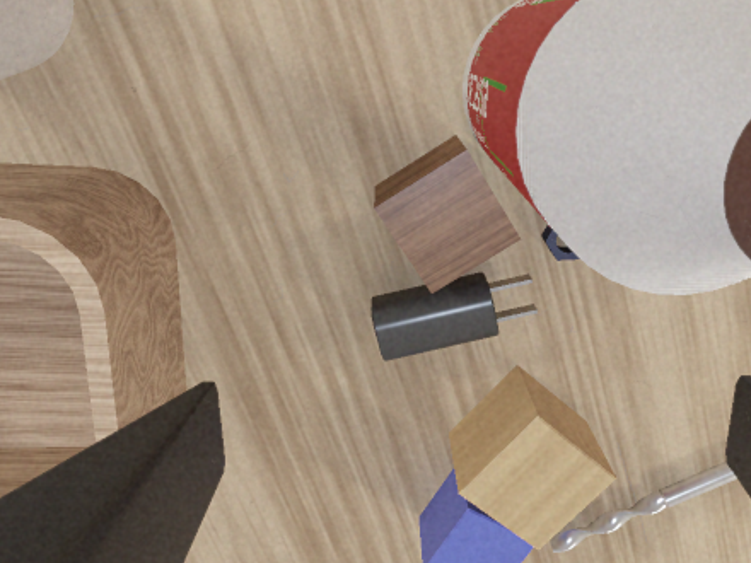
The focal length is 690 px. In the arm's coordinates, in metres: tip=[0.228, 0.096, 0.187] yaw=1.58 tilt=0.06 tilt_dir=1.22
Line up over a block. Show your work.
Block: pixel (444, 214)
Where the gripper would land: (435, 246)
Offset right in the picture ≈ 0.003 m
Offset up in the picture ≈ 0.011 m
Picture right, in the arm's axes = (cos(yaw), sin(yaw)) = (cos(1.58), sin(1.58)) = (-0.009, 1.000)
Picture up, in the arm's axes = (-sin(yaw), cos(yaw)) = (-1.000, -0.009)
Move = offset right × picture right + offset up × picture up = 0.003 × (-0.009, 1.000) + 0.011 × (-1.000, -0.009) = (-0.011, 0.003) m
Target = tip + move = (0.228, 0.096) + (-0.011, 0.003) = (0.217, 0.099) m
Length of the move = √((-0.011)² + 0.003²) = 0.011 m
Lined up to begin with (within 0.02 m)? 0.011 < 0.02, so yes
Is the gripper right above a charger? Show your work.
Charger: pixel (441, 314)
Where the gripper would land: (435, 246)
Offset right in the picture ≈ 0.003 m
Offset up in the picture ≈ -0.029 m
Picture right, in the arm's axes = (cos(yaw), sin(yaw)) = (cos(1.58), sin(1.58)) = (-0.009, 1.000)
Picture up, in the arm's axes = (-sin(yaw), cos(yaw)) = (-1.000, -0.009)
Move = offset right × picture right + offset up × picture up = 0.003 × (-0.009, 1.000) + (-0.029) × (-1.000, -0.009) = (0.029, 0.003) m
Target = tip + move = (0.228, 0.096) + (0.029, 0.003) = (0.257, 0.099) m
Length of the move = √(0.029² + 0.003²) = 0.029 m
Lined up (within 0.02 m)? 0.029 ≥ 0.02, so no
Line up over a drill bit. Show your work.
Drill bit: pixel (647, 505)
Where the gripper would land: (435, 246)
Offset right in the picture ≈ 0.099 m
Offset up in the picture ≈ -0.133 m
Picture right, in the arm's axes = (cos(yaw), sin(yaw)) = (cos(1.58), sin(1.58)) = (-0.009, 1.000)
Picture up, in the arm's axes = (-sin(yaw), cos(yaw)) = (-1.000, -0.009)
Move = offset right × picture right + offset up × picture up = 0.099 × (-0.009, 1.000) + (-0.133) × (-1.000, -0.009) = (0.132, 0.100) m
Target = tip + move = (0.228, 0.096) + (0.132, 0.100) = (0.360, 0.196) m
Length of the move = √(0.132² + 0.100²) = 0.166 m
Lined up to begin with (within 0.02 m)? 0.166 ≥ 0.02, so no
